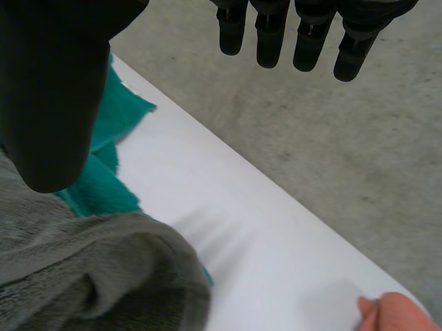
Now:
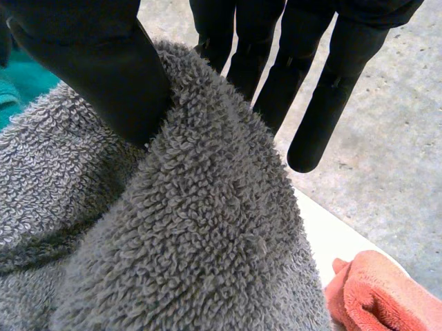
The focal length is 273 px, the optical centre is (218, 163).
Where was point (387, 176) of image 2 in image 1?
[410, 212]
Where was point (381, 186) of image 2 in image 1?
[403, 222]
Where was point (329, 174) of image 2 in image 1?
[351, 207]
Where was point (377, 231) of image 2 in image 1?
[396, 265]
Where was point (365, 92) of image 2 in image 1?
[392, 131]
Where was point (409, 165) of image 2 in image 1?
[432, 204]
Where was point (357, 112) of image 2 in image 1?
[382, 149]
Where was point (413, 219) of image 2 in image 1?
[434, 257]
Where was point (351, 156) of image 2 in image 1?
[374, 191]
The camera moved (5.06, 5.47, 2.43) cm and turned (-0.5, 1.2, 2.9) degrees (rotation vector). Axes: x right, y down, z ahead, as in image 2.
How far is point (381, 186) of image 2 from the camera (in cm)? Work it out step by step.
Same point in image 1: (403, 222)
Lens distortion: small
With the camera's turn undone = (403, 222) rotated by (0.5, -1.2, -2.9) degrees = (397, 210)
Shift in y = 210 - 186 = 24 px
Pixels from centre = 210 - 163 = 47 px
Depth = (focal length · move down - pixels from centre · move ahead) / shift = (273 · 5.47 - 47 · 2.43) / 24 = (1493.31 - 114.21) / 24 = 1379.1 / 24 = 57.5 cm
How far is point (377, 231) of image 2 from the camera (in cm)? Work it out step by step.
Same point in image 1: (396, 265)
Lens distortion: small
With the camera's turn undone = (396, 265) rotated by (0.5, -1.2, -2.9) degrees = (392, 252)
Shift in y = 252 - 231 = 21 px
Pixels from centre = 252 - 163 = 89 px
Depth = (focal length · move down - pixels from centre · move ahead) / shift = (273 · 5.47 - 89 · 2.43) / 21 = (1493.31 - 216.27) / 21 = 1277.04 / 21 = 60.8 cm
